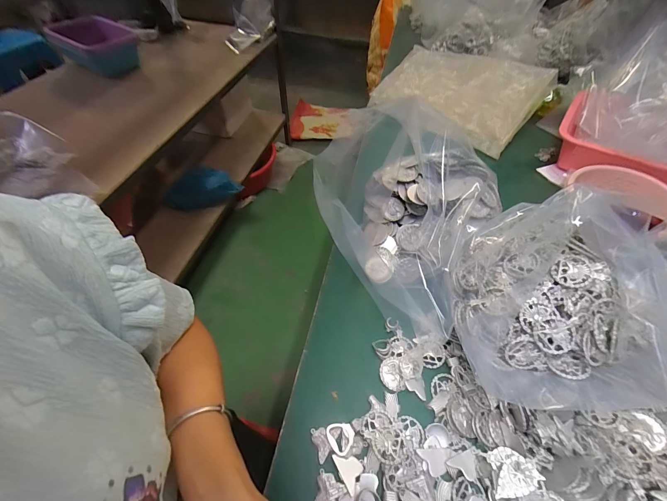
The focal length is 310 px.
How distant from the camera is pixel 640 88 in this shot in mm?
541

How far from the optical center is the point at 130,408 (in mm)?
225

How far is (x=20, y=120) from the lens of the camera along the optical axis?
743mm

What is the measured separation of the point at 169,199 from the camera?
125.4 centimetres

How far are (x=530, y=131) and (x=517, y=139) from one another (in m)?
0.04

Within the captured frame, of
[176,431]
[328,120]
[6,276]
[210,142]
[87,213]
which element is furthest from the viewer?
[328,120]

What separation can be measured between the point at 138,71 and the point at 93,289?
3.913ft

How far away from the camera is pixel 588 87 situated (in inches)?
24.81

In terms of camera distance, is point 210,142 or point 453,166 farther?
point 210,142

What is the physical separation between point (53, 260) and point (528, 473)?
418 millimetres

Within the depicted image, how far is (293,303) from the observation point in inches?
47.80

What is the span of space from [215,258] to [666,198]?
1.30 meters

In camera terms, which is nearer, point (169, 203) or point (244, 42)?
point (244, 42)

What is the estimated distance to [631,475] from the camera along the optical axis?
0.914ft

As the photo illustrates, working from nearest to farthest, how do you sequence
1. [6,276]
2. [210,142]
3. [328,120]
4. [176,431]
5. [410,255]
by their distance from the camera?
[6,276] → [176,431] → [410,255] → [210,142] → [328,120]

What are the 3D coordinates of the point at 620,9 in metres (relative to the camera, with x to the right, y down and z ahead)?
(0.648, -0.544, 0.702)

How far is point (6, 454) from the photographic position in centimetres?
15.1

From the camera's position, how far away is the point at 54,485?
0.16m

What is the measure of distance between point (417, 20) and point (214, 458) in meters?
1.20

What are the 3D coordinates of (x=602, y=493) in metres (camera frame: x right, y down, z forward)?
(0.242, 0.218, 0.280)

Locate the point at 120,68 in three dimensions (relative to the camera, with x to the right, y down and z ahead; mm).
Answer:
(-740, -629, 1077)

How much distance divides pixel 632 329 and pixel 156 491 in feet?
1.48

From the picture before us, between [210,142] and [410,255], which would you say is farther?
[210,142]
